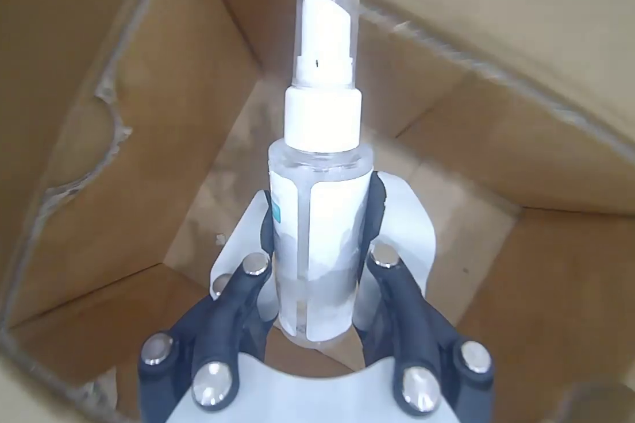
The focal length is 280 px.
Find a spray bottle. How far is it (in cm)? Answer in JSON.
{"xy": [321, 166], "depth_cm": 9.4}
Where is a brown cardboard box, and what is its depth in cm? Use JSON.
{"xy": [129, 56], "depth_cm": 12.6}
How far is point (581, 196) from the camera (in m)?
0.167
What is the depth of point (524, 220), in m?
0.245
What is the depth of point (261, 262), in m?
0.087
